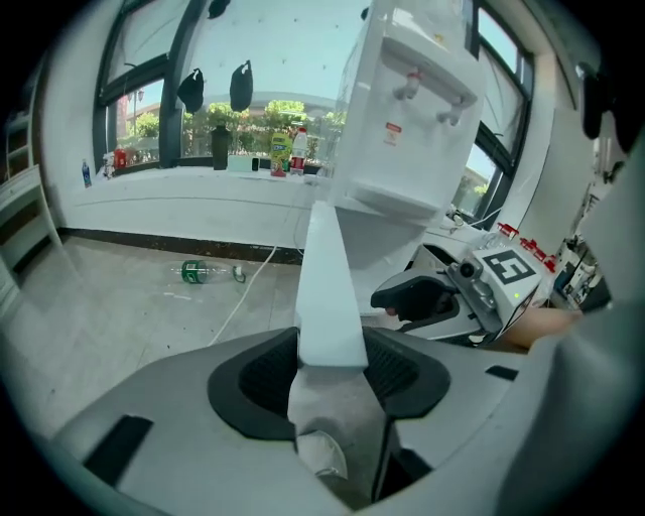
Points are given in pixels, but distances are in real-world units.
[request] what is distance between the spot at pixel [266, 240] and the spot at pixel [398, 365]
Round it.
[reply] 26 inches
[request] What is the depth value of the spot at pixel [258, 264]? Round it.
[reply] 27 inches
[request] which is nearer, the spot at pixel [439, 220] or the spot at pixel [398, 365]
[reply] The spot at pixel [398, 365]
